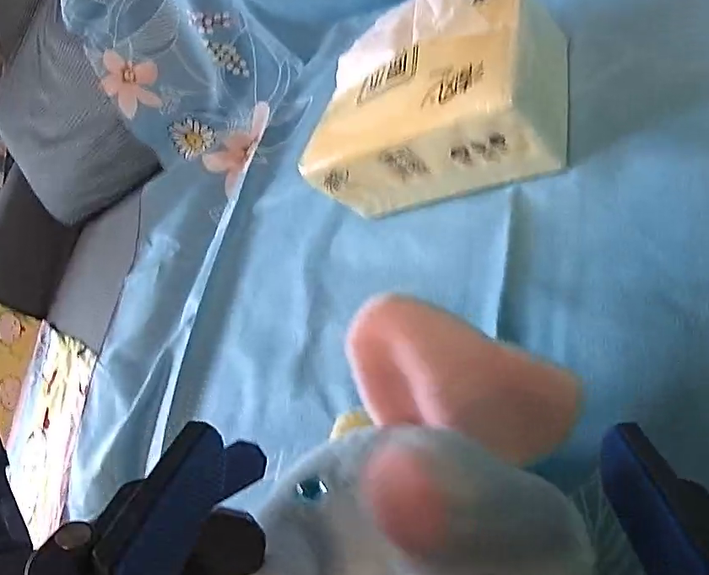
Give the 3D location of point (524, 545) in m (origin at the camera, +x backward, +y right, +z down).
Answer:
(-0.100, 0.036, 0.057)

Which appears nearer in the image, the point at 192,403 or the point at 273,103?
the point at 192,403

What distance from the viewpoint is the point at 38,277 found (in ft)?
3.202

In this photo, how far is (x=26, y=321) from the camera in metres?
0.916

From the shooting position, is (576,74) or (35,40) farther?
(35,40)

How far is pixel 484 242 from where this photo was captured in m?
0.212

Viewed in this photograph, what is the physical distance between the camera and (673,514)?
0.071 metres

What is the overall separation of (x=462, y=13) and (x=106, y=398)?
451 mm

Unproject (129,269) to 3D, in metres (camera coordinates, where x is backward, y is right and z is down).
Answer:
(-0.559, -0.260, -0.021)

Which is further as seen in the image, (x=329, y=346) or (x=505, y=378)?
(x=329, y=346)

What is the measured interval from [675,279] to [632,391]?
40mm

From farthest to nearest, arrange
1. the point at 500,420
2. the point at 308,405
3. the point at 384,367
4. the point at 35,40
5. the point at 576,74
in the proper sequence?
1. the point at 35,40
2. the point at 308,405
3. the point at 576,74
4. the point at 384,367
5. the point at 500,420

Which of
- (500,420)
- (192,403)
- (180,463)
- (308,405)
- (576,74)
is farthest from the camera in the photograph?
(192,403)

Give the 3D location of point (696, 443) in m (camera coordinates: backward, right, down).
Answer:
(-0.121, 0.097, 0.046)

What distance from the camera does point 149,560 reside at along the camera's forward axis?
3.08 inches

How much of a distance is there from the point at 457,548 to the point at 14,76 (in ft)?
3.257

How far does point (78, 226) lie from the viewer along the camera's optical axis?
3.131 ft

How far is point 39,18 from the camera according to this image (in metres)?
0.607

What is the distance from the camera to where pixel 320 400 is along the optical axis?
0.827 feet

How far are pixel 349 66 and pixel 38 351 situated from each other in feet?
2.711

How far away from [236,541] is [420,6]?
8.68 inches

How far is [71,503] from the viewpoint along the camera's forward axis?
43.1 centimetres

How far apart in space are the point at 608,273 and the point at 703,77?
0.310 feet
